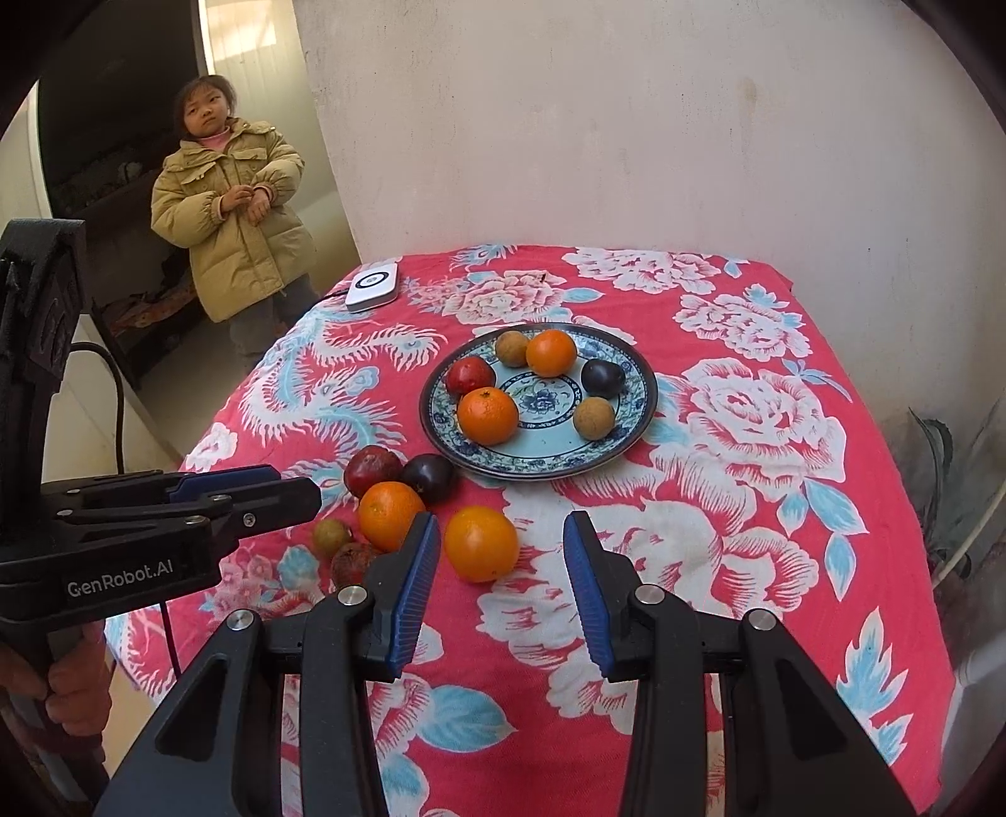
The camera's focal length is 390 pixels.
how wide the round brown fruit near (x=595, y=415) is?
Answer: 2.3 cm
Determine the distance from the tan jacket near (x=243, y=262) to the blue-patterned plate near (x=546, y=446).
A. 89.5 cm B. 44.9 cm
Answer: A
